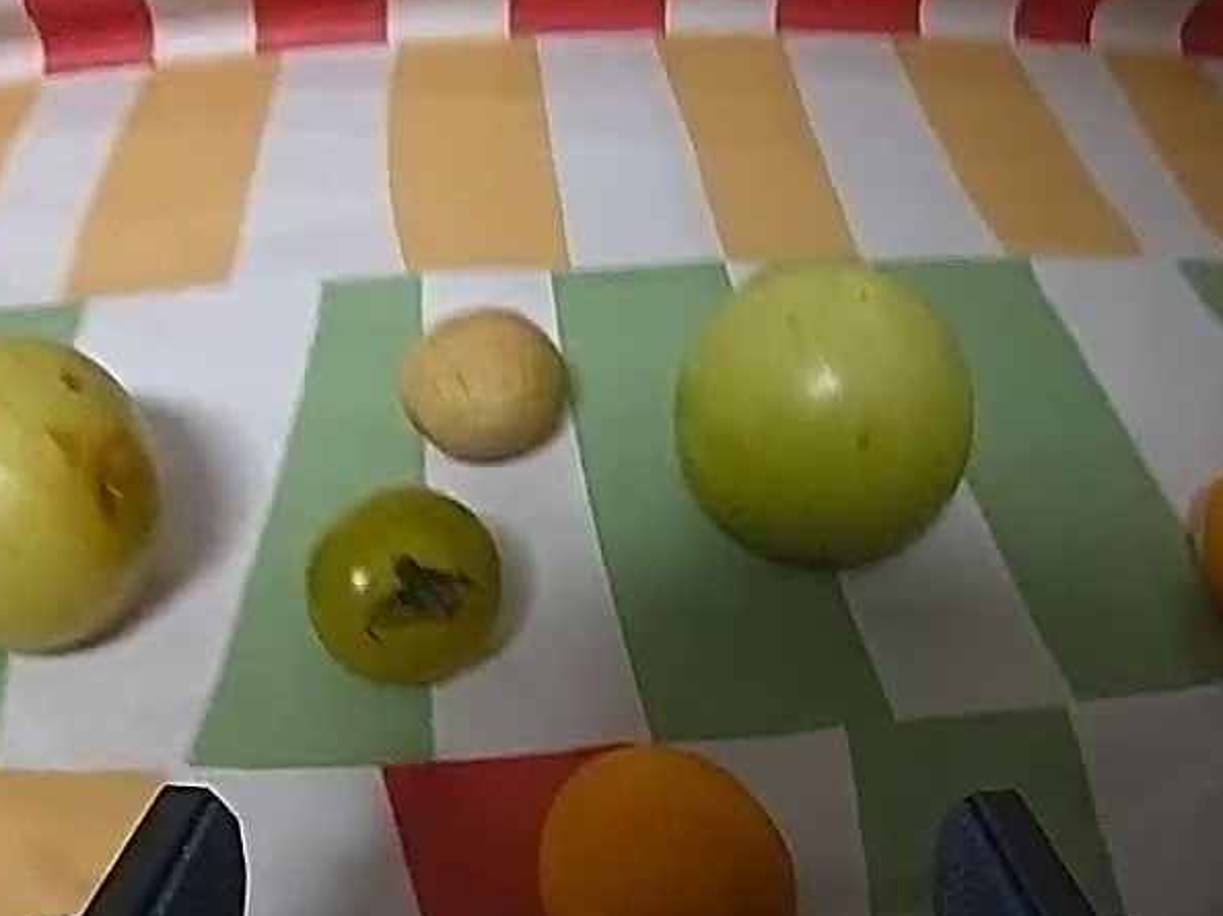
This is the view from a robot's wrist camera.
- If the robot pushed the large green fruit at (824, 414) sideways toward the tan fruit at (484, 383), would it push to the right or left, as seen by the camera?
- left
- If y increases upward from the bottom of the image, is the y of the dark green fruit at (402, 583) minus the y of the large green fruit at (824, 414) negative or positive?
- negative
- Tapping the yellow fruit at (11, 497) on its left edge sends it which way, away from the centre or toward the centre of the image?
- toward the centre
